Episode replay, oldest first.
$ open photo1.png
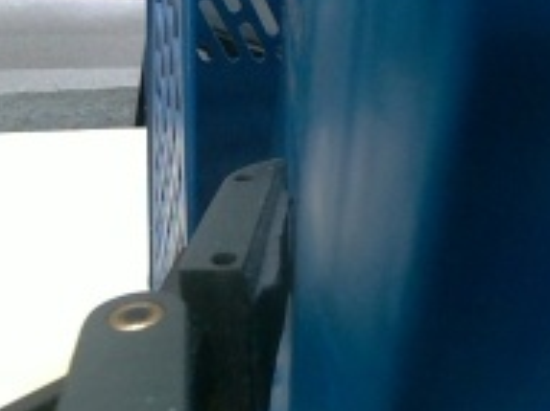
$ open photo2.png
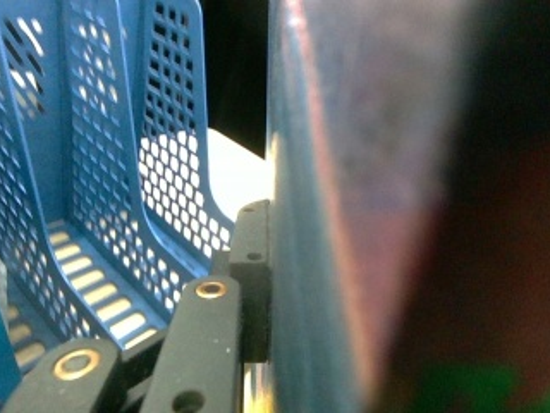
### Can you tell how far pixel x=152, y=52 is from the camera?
I'd estimate 38.5 centimetres.

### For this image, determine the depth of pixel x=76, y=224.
Depth: 41.9 centimetres.

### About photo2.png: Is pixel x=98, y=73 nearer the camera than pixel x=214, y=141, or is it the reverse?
The closer one is pixel x=98, y=73.

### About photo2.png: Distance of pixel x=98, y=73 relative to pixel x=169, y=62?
It comes to 8.4 centimetres.

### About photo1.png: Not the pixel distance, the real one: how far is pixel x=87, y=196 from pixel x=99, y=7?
Approximately 145.3 centimetres.

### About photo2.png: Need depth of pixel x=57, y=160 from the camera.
Its depth is about 38.6 centimetres.

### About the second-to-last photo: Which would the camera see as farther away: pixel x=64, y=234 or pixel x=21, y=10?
It would be pixel x=21, y=10.

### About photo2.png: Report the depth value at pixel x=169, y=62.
Maybe 37.6 centimetres.

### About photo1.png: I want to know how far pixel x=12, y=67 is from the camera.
Maybe 172.2 centimetres.

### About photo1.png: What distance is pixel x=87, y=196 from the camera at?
38.5 centimetres, roughly.

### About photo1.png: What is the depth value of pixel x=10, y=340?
Its depth is about 30.8 centimetres.

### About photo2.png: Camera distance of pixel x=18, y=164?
Estimated at 25.7 centimetres.

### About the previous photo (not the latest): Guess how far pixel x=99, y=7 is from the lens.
Depth: 169.3 centimetres.

